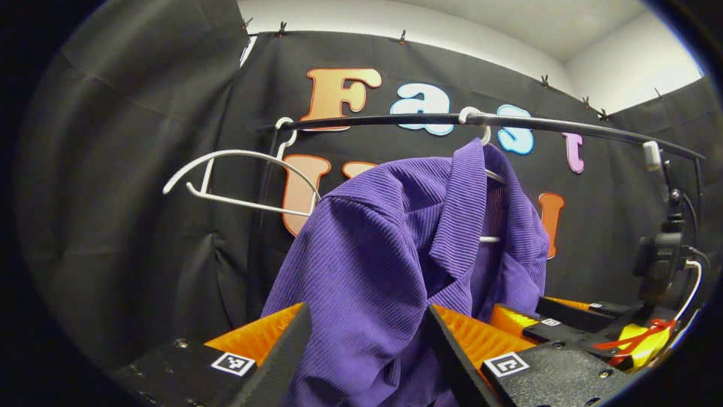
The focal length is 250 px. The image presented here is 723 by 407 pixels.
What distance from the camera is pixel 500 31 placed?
1583 mm

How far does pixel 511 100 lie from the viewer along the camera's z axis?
0.822 m

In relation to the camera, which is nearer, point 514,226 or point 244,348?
point 244,348

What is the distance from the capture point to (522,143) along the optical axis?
78.1 cm

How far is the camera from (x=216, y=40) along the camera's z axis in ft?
1.785

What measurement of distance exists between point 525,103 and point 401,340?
115.8 cm

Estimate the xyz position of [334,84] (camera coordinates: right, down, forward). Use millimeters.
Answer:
(-101, -486, 776)

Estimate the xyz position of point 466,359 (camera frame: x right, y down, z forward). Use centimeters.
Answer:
(4.4, 7.7, 7.6)

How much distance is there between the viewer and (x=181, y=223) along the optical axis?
1.902ft

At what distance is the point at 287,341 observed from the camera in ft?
0.340

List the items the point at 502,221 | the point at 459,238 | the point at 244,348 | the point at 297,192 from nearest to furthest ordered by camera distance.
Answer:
1. the point at 244,348
2. the point at 459,238
3. the point at 502,221
4. the point at 297,192

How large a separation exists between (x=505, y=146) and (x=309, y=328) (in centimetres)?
92.3

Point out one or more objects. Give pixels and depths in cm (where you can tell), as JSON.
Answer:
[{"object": "black rail", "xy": [433, 120], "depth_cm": 30.0}, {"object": "purple corduroy jacket", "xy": [381, 258], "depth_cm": 19.3}, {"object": "empty white hanger", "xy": [229, 179]}]

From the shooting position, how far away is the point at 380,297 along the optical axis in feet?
0.637

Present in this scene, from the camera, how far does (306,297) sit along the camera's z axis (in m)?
0.175

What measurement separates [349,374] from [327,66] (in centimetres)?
100.6

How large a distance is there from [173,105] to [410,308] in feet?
2.510

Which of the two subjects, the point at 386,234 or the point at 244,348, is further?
the point at 386,234
